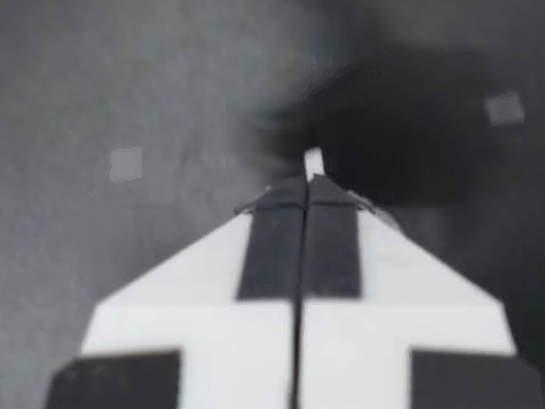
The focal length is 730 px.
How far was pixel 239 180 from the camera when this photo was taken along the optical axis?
411mm

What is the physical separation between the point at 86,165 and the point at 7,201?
49mm

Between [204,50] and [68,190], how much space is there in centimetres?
12.2

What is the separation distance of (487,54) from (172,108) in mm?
191

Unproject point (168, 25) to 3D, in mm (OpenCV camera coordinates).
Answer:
(-67, -116, 478)

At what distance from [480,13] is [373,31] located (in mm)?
66

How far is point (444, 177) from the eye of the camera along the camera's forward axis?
0.392m

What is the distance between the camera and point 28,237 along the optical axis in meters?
0.414

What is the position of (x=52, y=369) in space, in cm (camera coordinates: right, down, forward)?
(-11.2, 8.4, 37.4)

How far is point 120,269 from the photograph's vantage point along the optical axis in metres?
0.395

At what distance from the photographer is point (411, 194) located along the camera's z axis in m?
0.390

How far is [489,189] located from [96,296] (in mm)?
216

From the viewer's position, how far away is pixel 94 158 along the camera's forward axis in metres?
0.435

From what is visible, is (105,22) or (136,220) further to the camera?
(105,22)

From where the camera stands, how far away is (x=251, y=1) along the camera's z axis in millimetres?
477

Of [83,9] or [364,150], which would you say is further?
[83,9]

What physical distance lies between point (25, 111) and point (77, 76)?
1.54 inches

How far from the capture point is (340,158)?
1.338ft

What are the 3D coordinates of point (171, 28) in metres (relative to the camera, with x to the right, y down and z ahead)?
(-0.066, -0.115, 0.476)

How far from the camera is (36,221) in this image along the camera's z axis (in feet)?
1.372
